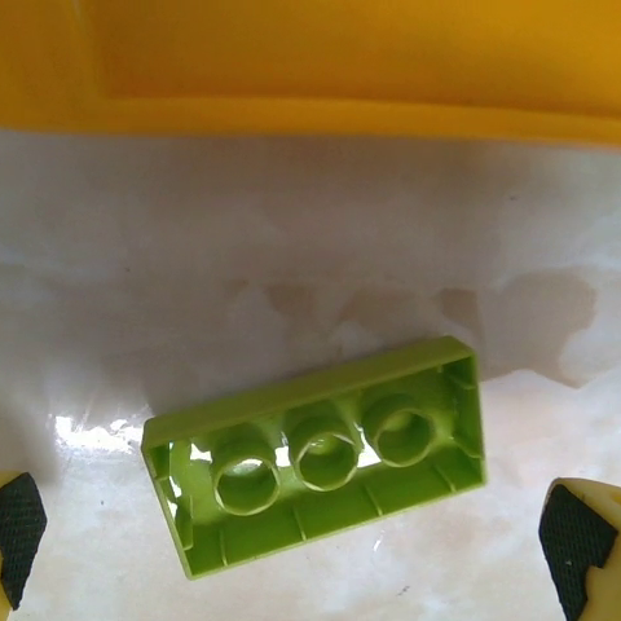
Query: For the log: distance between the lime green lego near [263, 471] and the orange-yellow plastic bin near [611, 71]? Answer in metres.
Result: 0.105
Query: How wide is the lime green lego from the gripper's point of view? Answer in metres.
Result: 0.032
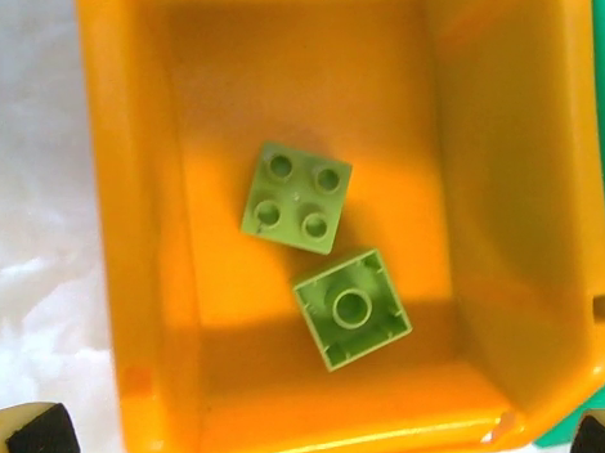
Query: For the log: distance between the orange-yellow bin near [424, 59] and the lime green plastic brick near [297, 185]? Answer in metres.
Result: 0.073
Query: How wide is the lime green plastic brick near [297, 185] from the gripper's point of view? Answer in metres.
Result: 0.031
